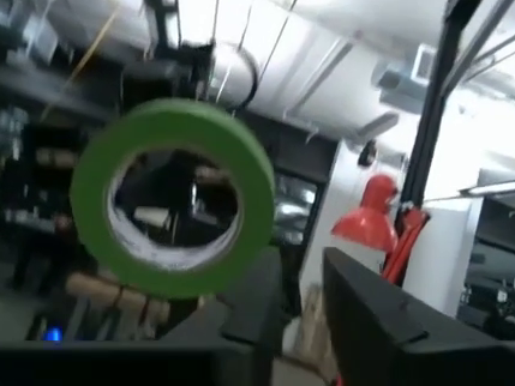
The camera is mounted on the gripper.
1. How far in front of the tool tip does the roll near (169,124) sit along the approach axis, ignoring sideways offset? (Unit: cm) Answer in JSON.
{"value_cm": 11.6}
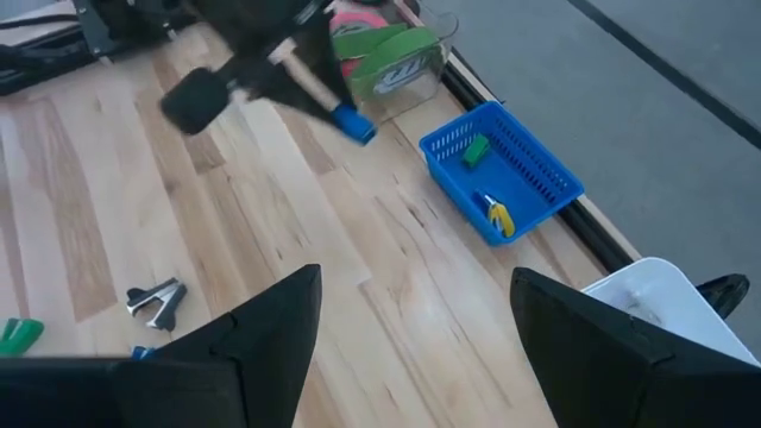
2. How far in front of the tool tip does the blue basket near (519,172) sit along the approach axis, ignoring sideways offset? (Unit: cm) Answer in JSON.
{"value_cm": 36.6}
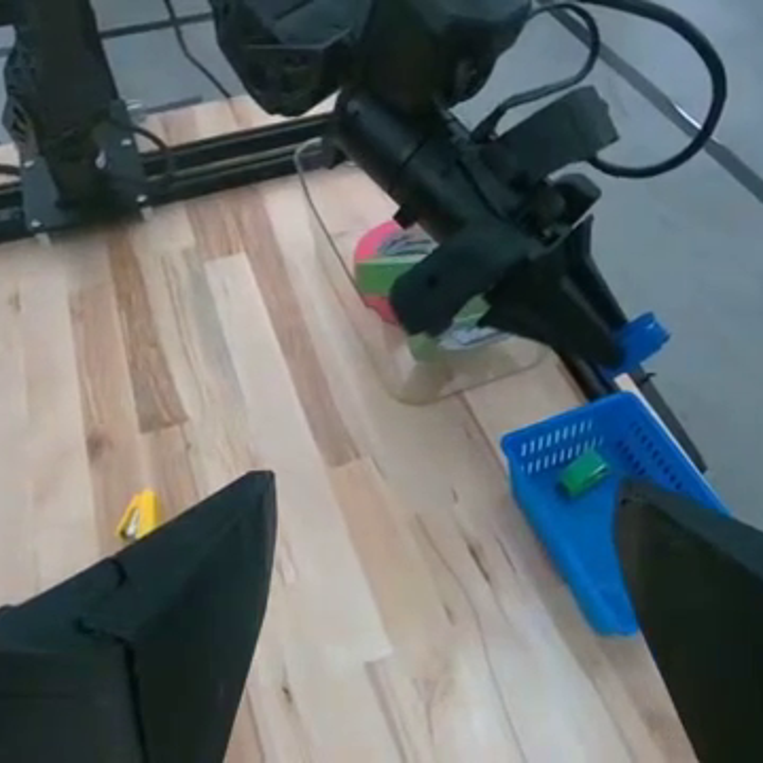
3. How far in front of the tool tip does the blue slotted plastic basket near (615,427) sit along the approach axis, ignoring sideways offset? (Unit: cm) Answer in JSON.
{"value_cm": 38.2}
